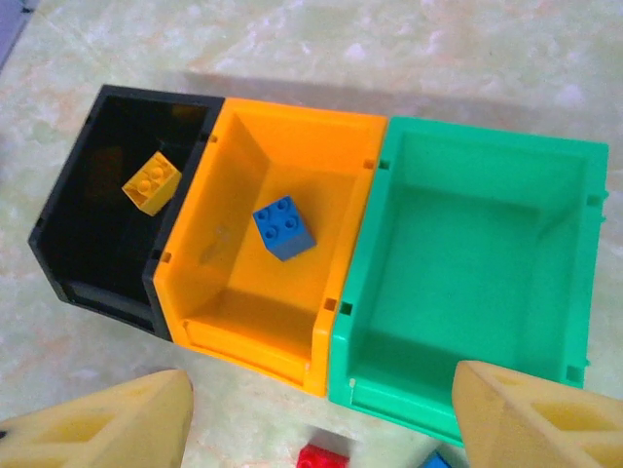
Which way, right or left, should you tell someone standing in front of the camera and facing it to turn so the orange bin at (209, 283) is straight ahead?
right
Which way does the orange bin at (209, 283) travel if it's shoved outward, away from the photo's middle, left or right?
left
